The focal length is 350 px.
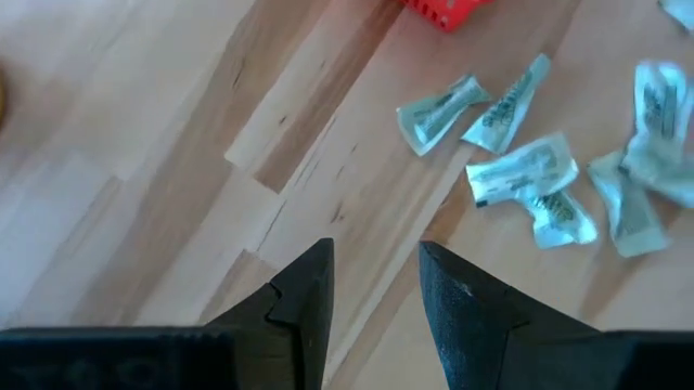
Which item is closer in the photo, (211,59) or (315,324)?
(315,324)

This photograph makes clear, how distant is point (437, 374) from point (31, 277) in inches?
10.18

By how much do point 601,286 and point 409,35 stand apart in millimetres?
195

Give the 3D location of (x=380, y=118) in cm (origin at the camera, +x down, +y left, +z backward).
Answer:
(-5.0, -1.9, -22.3)

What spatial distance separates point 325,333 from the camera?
0.092 meters

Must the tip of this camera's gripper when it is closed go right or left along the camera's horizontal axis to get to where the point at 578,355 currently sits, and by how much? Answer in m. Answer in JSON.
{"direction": "right", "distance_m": 0.019}

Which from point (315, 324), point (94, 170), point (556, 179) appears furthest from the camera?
point (94, 170)

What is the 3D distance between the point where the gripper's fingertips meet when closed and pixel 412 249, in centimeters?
10.9

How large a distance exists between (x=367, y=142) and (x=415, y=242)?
69 mm

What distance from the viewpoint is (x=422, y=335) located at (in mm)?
208

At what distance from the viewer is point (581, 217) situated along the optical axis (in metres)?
0.203

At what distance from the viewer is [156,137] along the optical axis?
22.7 cm

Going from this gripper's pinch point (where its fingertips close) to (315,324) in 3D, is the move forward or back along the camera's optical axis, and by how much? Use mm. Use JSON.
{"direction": "back", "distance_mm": 36}

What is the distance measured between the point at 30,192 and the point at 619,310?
37.4 cm

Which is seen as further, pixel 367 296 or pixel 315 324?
pixel 367 296

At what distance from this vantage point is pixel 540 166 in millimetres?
204

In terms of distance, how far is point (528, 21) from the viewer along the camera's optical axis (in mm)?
226

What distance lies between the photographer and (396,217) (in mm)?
216

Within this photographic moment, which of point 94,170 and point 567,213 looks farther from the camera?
point 94,170

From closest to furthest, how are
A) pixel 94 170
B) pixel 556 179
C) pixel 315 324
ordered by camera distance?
pixel 315 324 → pixel 556 179 → pixel 94 170

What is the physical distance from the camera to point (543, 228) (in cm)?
20.6

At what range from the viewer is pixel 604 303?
0.206m

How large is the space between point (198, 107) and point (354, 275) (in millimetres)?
147

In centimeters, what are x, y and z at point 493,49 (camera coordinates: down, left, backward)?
(-9.6, -9.3, -22.5)

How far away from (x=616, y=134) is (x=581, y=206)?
0.167ft

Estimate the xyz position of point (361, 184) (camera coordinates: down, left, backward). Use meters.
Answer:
(-0.008, -0.007, -0.219)

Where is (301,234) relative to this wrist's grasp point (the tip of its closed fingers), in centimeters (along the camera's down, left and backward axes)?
(0.3, 4.0, -10.8)
